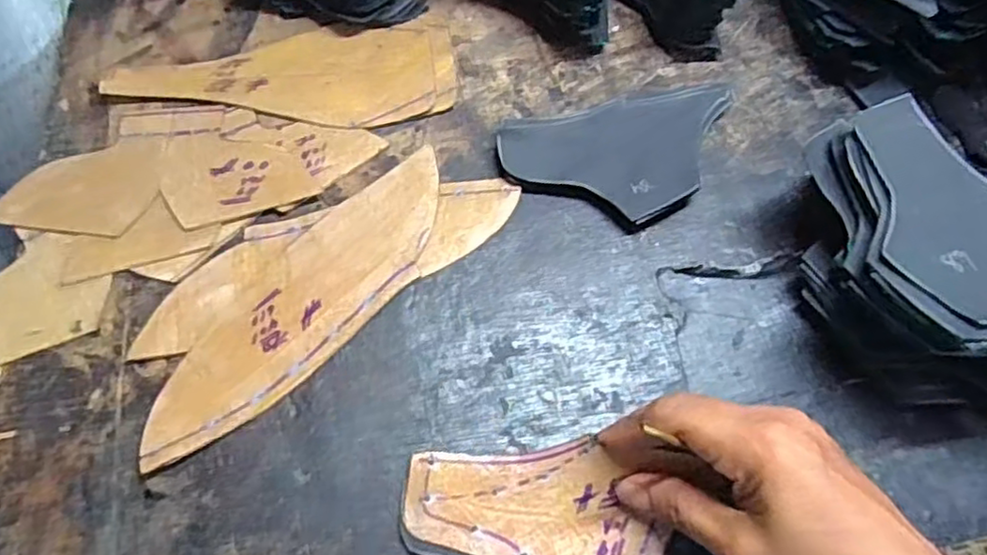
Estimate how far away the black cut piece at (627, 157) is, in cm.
40.3
